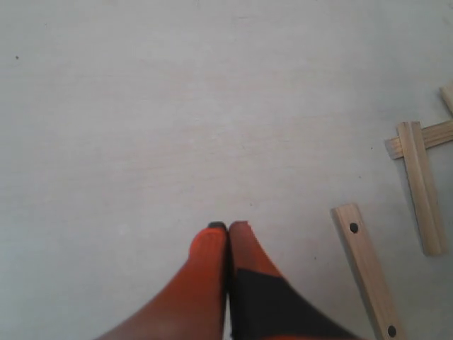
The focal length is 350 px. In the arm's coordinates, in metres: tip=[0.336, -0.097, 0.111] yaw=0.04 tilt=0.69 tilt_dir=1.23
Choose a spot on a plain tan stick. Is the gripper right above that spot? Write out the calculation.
Plain tan stick: at (383, 314)
Going straight down, the gripper lands at: (173, 250)
Offset right in the image ≈ 0.155 m
Offset up in the image ≈ -0.045 m
Image right, in the arm's axes = (cos(yaw), sin(yaw)) = (cos(0.04), sin(0.04)) = (0.999, 0.040)
Image up, in the arm's axes = (-sin(yaw), cos(yaw)) = (-0.040, 0.999)
Move = offset right · image right + offset up · image up = 0.155 · (0.999, 0.040) + (-0.045) · (-0.040, 0.999) = (0.157, -0.039) m
New position = tip + move = (0.336, -0.097) + (0.157, -0.039) = (0.493, -0.136) m
Length of the move = √(0.157² + (-0.039)²) = 0.162 m
Lined up (within 0.02 m)? 0.162 ≥ 0.02, so no
